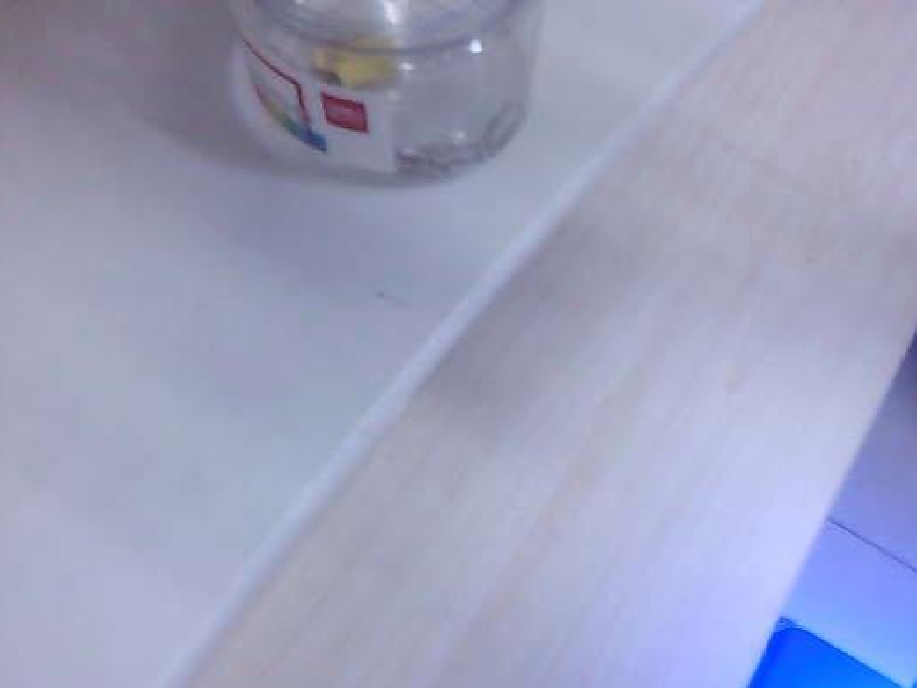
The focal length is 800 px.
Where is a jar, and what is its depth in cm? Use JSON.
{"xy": [386, 80], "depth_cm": 24.8}
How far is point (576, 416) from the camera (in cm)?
32.1
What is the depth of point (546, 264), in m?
0.34
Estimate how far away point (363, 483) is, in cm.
30.1
